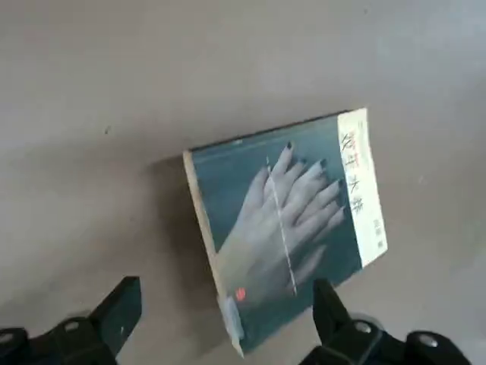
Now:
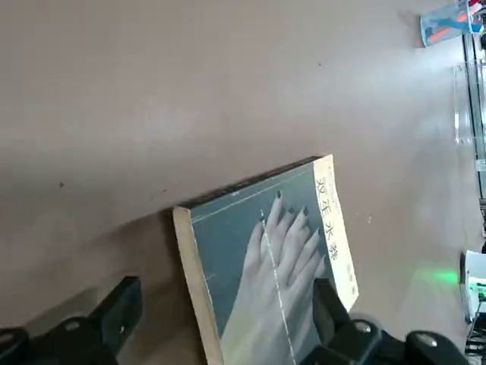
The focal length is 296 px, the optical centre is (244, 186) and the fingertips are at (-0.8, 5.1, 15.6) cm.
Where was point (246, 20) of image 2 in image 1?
out of view
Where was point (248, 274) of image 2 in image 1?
[249, 209]
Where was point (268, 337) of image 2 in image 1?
[267, 264]
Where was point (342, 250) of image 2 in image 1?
[370, 204]
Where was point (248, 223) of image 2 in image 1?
[252, 167]
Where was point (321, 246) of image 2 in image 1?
[341, 197]
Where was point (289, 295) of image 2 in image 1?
[295, 234]
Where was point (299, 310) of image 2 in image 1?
[305, 249]
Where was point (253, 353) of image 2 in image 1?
[248, 274]
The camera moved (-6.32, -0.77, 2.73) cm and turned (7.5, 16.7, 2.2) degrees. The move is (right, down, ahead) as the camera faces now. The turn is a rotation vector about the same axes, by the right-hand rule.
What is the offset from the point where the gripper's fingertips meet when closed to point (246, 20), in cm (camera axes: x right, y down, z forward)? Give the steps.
Match in image 1: out of view, so can't triangulate
Estimated depth ≈ 25.1 cm
Right of the camera = (x - centre x) * depth / focal length = (246 - 244) * 25.1 / 296 = 0.2 cm
Down from the camera = (y - centre y) * depth / focal length = (20 - 186) * 25.1 / 296 = -14.1 cm
Offset = (right, down, depth) - fingertips = (0.2, -14.1, 25.1) - (-0.8, 5.1, 15.6) = (1.0, -19.2, 9.5) cm
Between the fingers? no
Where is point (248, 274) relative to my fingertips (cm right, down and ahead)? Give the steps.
Match in image 1: (249, 209)
Lens distortion: small
Corrected for the turn = (249, 209) rotated by (-7.5, -16.7, -2.2) degrees = (161, 252)
Shift in x = 161 - 248 = -87 px
Pixels from centre = 161 - 244 = -83 px
Depth = (focal length * move right - pixels from centre * move ahead) / shift = (296 * (-6.32) - (-83) * 2.73) / (-87) = (-1870.72 - (-226.59)) / (-87) = -1644.13 / (-87) = 18.9 cm
Right of the camera = (x - centre x) * depth / focal length = (248 - 244) * 18.9 / 296 = 0.3 cm
Down from the camera = (y - centre y) * depth / focal length = (274 - 186) * 18.9 / 296 = 5.6 cm
Offset = (right, down, depth) - fingertips = (0.3, 5.6, 18.9) - (-0.8, 5.1, 15.6) = (1.1, 0.5, 3.3) cm
Between the fingers? no
